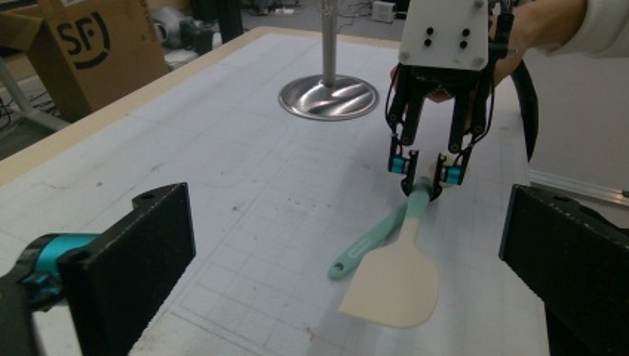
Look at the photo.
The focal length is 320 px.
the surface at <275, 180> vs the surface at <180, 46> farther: the surface at <180, 46>
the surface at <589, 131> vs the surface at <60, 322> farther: the surface at <589, 131>
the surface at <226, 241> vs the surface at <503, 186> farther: the surface at <503, 186>
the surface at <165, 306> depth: 23.0 cm
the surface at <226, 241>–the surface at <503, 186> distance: 27.7 cm
